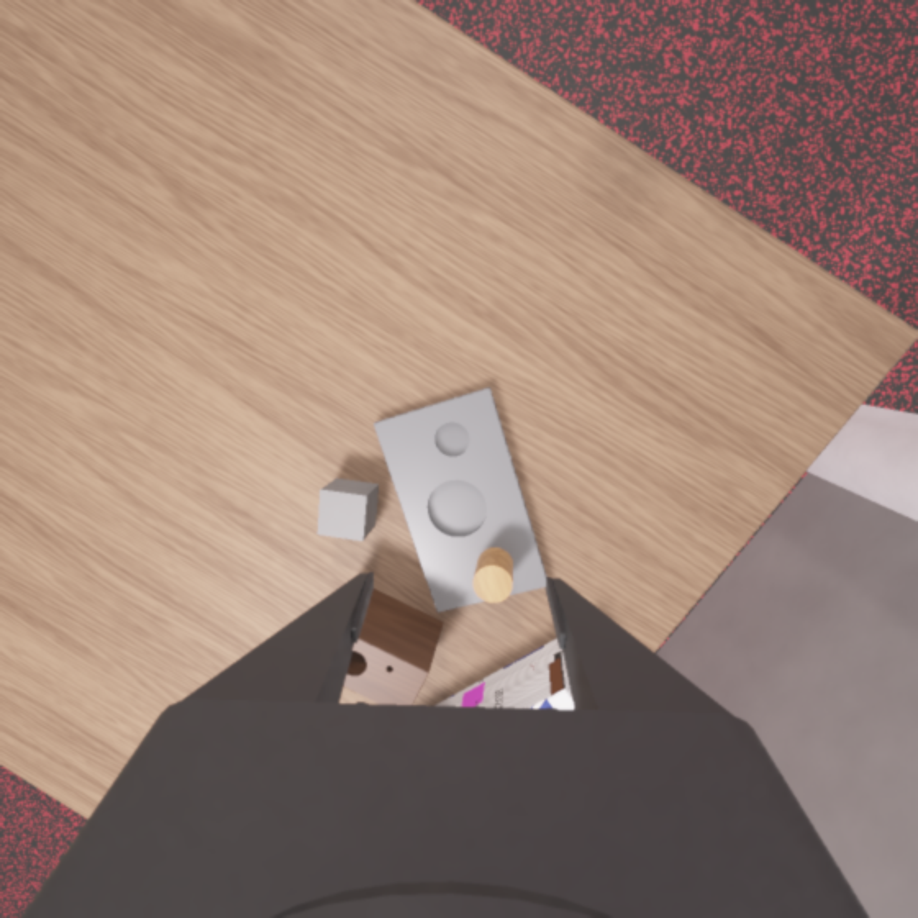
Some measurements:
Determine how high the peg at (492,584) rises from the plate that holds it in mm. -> 29
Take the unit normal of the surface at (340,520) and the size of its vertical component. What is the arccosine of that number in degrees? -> 0
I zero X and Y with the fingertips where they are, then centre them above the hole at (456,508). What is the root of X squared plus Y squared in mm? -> 38
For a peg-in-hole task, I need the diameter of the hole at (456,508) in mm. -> 37
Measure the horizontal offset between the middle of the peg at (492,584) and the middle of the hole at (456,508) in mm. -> 43
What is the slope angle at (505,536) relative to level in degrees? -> 0
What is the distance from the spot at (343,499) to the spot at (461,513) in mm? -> 74
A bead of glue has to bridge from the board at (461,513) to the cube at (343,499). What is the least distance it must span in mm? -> 12
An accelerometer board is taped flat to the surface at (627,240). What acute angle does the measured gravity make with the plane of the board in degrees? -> 90
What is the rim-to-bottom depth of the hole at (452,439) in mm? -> 4
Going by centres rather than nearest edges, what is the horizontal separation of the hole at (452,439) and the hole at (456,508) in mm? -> 44
